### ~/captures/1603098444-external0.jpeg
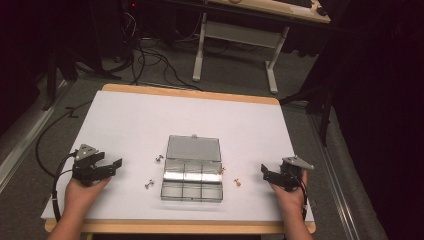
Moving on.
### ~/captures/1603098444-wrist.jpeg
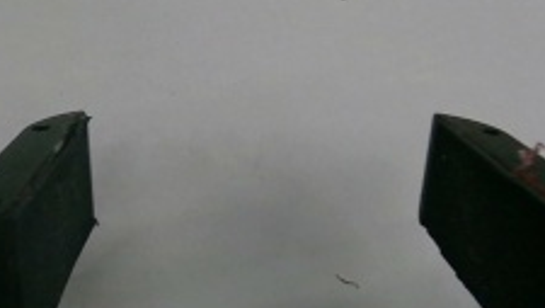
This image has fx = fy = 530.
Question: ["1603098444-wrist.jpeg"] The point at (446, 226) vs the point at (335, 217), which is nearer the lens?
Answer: point at (446, 226)

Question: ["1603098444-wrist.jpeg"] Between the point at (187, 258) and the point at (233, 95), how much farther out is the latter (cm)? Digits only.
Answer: 3

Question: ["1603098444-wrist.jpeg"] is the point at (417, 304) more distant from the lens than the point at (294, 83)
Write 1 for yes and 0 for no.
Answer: 0

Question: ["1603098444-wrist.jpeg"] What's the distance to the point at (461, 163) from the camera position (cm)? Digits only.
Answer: 9

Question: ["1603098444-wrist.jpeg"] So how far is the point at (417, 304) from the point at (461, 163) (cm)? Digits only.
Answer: 5

